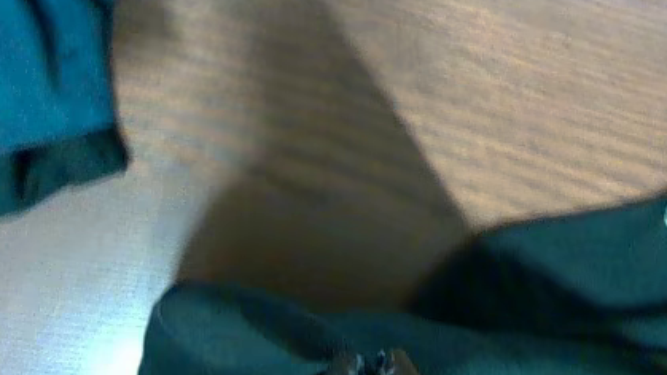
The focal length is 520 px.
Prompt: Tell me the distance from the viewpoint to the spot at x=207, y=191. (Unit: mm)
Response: 290

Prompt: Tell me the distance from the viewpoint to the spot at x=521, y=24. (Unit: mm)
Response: 327

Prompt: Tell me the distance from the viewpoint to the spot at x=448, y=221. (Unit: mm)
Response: 313

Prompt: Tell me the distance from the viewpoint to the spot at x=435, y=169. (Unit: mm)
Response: 313

